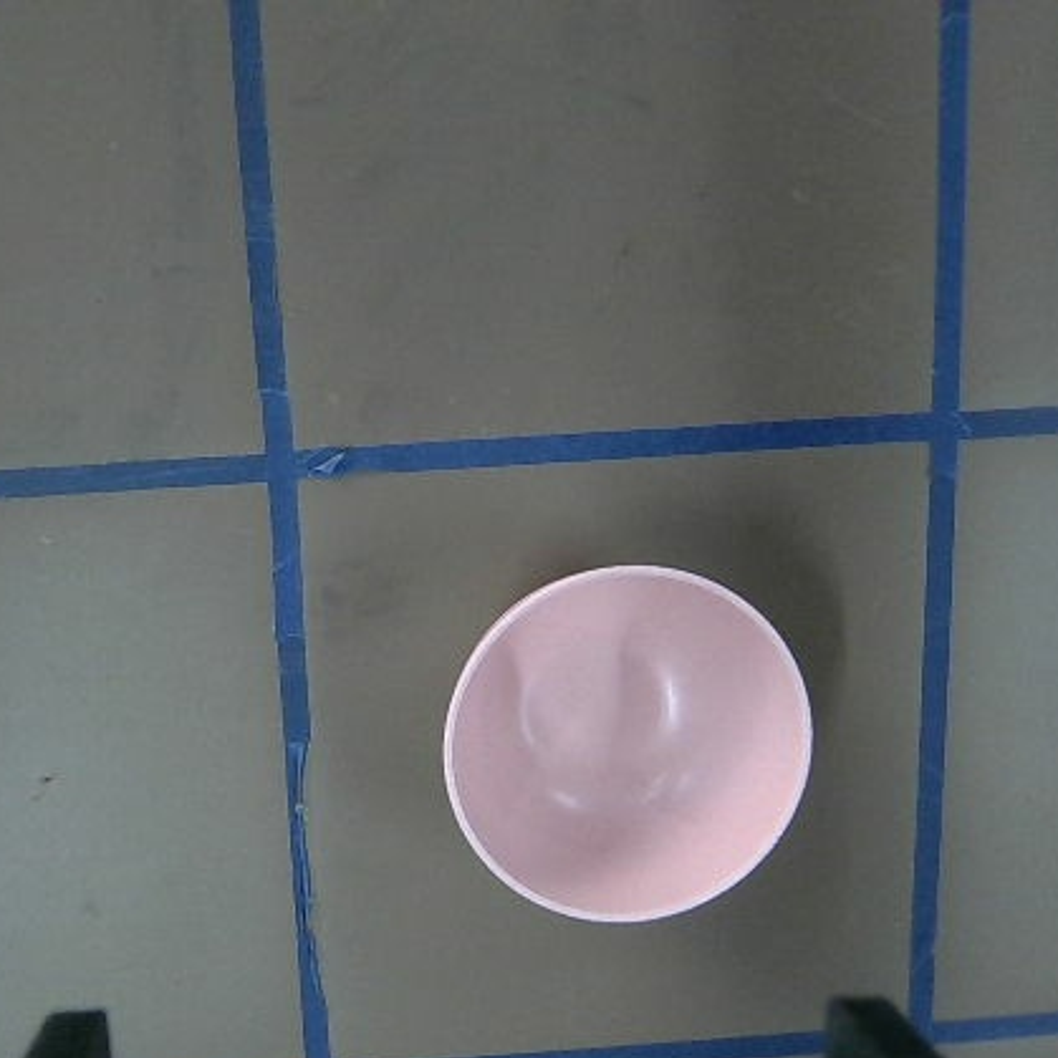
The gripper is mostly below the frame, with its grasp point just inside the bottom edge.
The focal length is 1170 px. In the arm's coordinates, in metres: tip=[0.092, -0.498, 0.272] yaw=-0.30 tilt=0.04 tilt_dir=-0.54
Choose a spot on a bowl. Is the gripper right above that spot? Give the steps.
Bowl: pixel (627, 741)
Spot straight below the gripper: (385, 687)
Offset right in the image ~ 0.087 m
Offset up in the image ~ -0.022 m
Image right, in the arm's axes = (cos(yaw), sin(yaw)) = (cos(-0.30), sin(-0.30)) = (0.955, -0.296)
Image up, in the arm's axes = (-sin(yaw), cos(yaw)) = (0.296, 0.955)
Move = offset right * image right + offset up * image up = 0.087 * (0.955, -0.296) + (-0.022) * (0.296, 0.955) = (0.077, -0.047) m
Goal = tip + move = (0.092, -0.498) + (0.077, -0.047) = (0.169, -0.545) m
Distance to move = sqrt(0.077**2 + (-0.047)**2) = 0.090 m
Lined up (within 0.02 m)? 0.090 >= 0.02, so no
